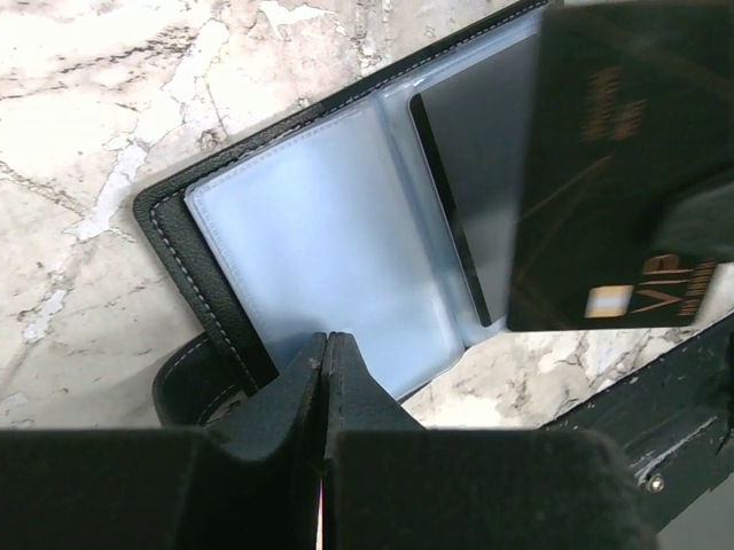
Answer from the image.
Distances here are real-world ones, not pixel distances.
Distance between the point at [129, 158] and the point at [311, 407] please
Answer:
3.0 inches
Distance between the point at [633, 273] and the point at [34, 348] please
Answer:
5.9 inches
Distance between the point at [700, 432] and the point at [93, 159] please
Answer:
14.3 inches
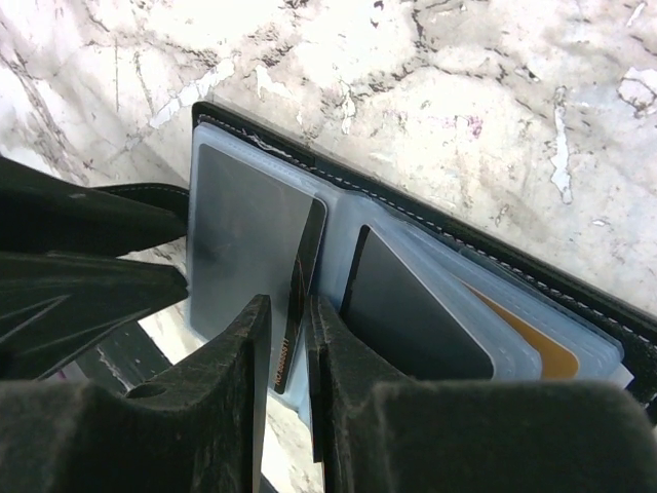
Distance between the point at [632, 219] and the point at [630, 65] please
Answer:
1.1 inches
Distance between the point at [12, 242] and the point at [578, 349] please
Answer:
6.9 inches
Distance between the point at [419, 204] and the point at [573, 345] please
Answer:
1.9 inches
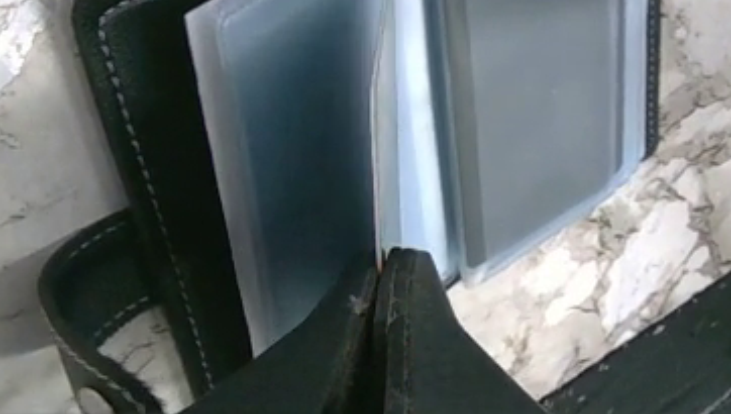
Distance between the point at [134, 144] and the point at [521, 154] please
Answer:
3.9 inches
Distance between the point at [45, 412] and the point at [614, 97] please
Answer:
6.1 inches
Distance between the point at [633, 287] and the point at [267, 83] please
Answer:
7.3 inches
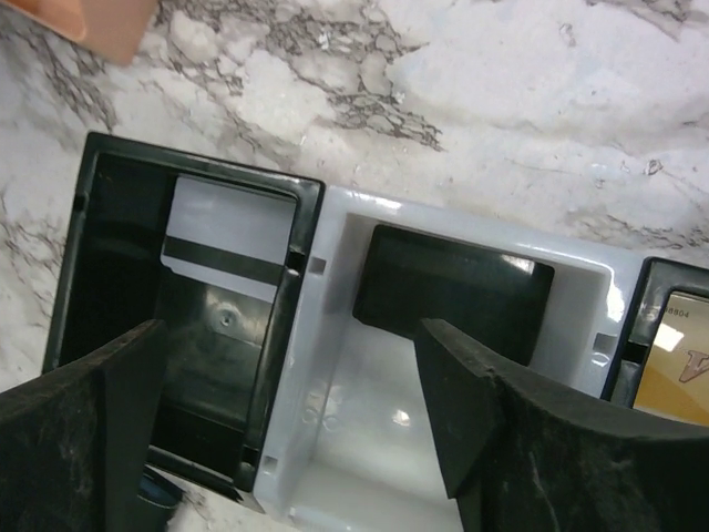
Distance between the point at [680, 288] and the point at [522, 129] please
Answer:
4.6 inches
Distance between the point at [233, 159] and the point at [604, 104] please
Answer:
8.0 inches
Distance between the point at [236, 198] and the point at [447, 178] please
Answer:
4.7 inches
